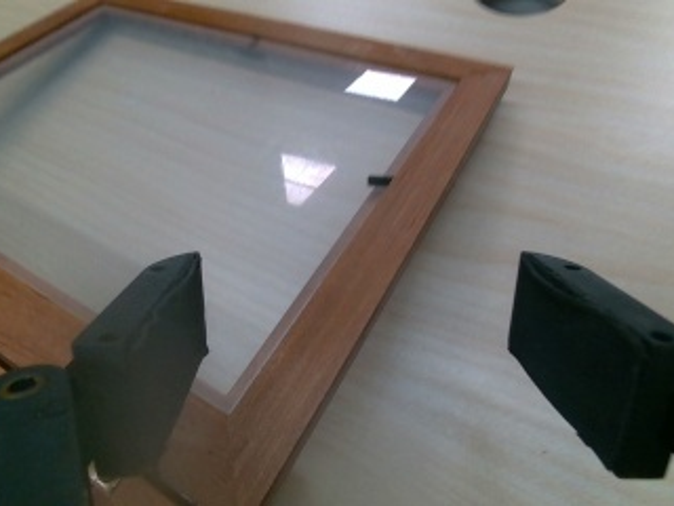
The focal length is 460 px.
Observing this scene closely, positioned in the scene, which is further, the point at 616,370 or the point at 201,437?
the point at 201,437

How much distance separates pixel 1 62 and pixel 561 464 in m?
0.366

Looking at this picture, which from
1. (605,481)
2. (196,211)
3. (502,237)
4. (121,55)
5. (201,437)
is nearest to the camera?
(201,437)

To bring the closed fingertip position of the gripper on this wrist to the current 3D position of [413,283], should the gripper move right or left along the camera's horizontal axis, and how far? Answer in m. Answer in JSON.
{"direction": "right", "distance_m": 0.024}

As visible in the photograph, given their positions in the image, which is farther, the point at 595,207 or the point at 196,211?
the point at 196,211

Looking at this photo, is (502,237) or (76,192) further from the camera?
(76,192)

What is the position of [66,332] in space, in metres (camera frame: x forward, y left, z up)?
(0.112, 0.069, -0.020)

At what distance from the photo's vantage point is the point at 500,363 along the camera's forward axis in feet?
0.494

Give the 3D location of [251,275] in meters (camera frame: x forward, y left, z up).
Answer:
(0.179, 0.034, -0.009)

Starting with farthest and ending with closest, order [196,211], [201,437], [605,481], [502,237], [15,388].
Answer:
[196,211] → [502,237] → [605,481] → [201,437] → [15,388]

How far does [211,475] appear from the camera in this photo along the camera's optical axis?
0.282 ft

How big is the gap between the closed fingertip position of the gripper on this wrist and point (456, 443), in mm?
65

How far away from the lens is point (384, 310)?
165 mm

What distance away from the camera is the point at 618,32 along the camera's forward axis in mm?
218

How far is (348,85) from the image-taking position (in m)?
0.225

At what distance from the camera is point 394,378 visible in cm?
15.2

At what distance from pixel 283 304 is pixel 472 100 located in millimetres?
117

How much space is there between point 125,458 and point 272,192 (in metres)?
0.143

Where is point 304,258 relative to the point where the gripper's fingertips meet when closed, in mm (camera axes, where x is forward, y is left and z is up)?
(67, 17, 6)

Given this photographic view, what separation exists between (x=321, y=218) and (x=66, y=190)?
0.130 meters

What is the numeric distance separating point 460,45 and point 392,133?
0.065 m

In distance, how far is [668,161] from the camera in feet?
0.590

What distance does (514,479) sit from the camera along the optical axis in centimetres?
13.4

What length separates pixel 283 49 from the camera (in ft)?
0.809

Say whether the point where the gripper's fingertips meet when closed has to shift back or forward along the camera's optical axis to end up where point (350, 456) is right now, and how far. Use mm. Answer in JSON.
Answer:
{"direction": "forward", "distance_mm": 30}

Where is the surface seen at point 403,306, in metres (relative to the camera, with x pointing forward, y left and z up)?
(0.165, -0.023, -0.019)

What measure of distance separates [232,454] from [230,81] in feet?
0.666
